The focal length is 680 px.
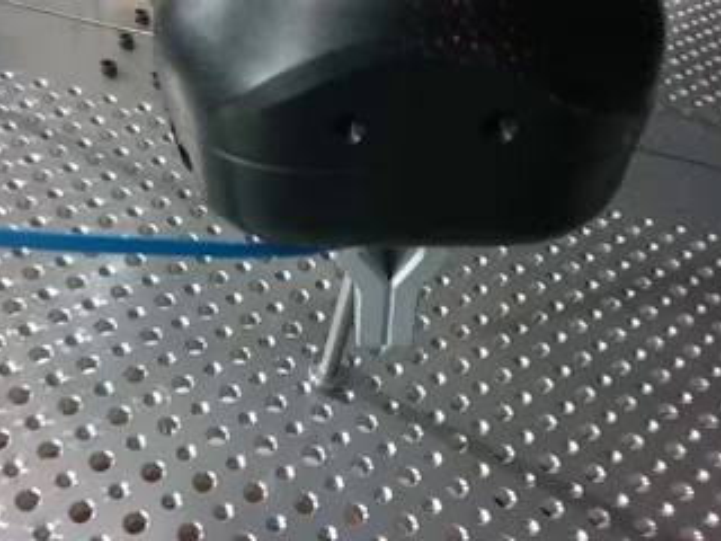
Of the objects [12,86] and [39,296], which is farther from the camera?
[12,86]

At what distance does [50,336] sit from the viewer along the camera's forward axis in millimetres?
284

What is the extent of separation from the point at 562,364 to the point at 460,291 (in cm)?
5.9

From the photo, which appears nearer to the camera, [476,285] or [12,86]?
[476,285]

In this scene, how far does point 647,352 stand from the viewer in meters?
0.34

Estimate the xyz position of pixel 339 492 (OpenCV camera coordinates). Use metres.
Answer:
(-0.008, 0.087, 0.265)

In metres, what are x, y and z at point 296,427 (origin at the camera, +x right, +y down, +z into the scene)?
(-0.027, 0.065, 0.282)

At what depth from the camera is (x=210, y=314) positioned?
1.027 ft

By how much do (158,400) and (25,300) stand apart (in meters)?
0.08

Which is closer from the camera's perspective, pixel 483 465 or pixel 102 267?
pixel 483 465

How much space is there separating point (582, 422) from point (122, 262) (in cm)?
22.1

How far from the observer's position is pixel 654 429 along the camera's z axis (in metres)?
0.32

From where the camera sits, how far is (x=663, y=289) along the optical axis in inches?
14.76

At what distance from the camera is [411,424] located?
0.29m

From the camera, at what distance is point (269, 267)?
1.087 ft

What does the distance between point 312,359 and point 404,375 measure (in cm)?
4.2

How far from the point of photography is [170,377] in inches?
11.17

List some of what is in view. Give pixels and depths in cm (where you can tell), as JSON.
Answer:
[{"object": "thin post", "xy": [332, 339], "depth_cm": 27.4}, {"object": "blue cable", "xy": [73, 240]}]
